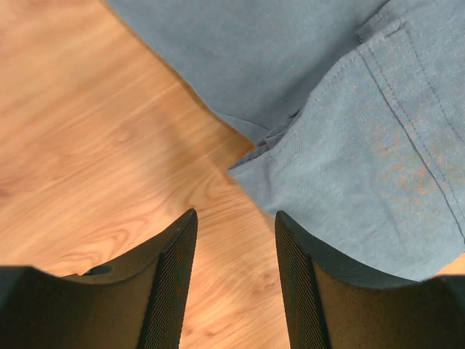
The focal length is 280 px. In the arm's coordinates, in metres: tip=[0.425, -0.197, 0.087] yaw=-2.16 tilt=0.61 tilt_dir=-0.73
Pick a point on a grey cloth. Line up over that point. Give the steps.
Grey cloth: pixel (354, 123)
Spot straight below the gripper: (226, 179)
Gap right in the picture ≈ 0.080 m
Gap up in the picture ≈ 0.045 m
Picture right, in the arm's axes = (cos(yaw), sin(yaw)) = (cos(-2.16), sin(-2.16)) = (-0.556, -0.831)
Picture up, in the arm's axes = (-sin(yaw), cos(yaw)) = (0.831, -0.556)
Move = gap right * picture right + gap up * picture up = 0.080 * (-0.556, -0.831) + 0.045 * (0.831, -0.556) = (-0.007, -0.091) m
Target = tip + move = (0.425, -0.197) + (-0.007, -0.091) = (0.418, -0.288) m
Distance to move = sqrt((-0.007)^2 + (-0.091)^2) = 0.091 m
Already lined up (within 0.02 m)? 0.091 >= 0.02, so no
